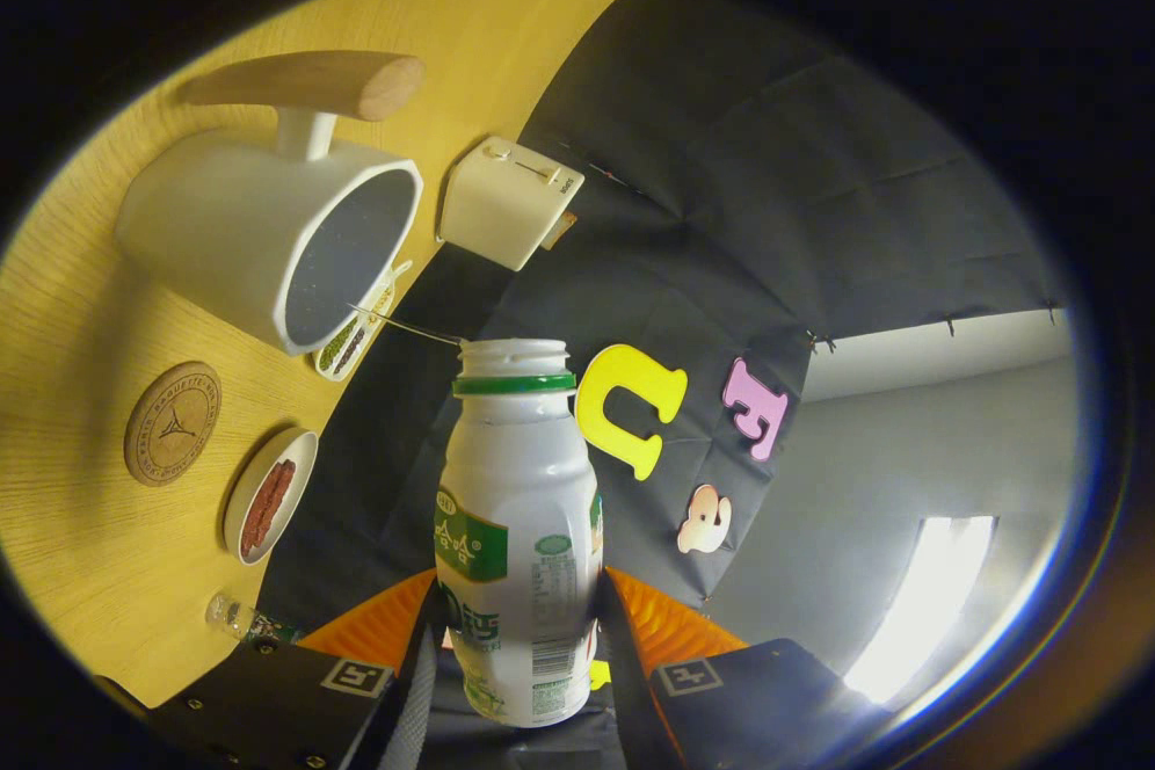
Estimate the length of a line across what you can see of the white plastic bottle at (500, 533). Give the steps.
Physical size: about 5.2 cm
Opposite edges: (434, 533), (602, 533)
Size in the image = 602 - 434 = 168 px
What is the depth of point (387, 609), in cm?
10.3
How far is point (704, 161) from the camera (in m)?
0.711
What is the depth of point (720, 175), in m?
0.743
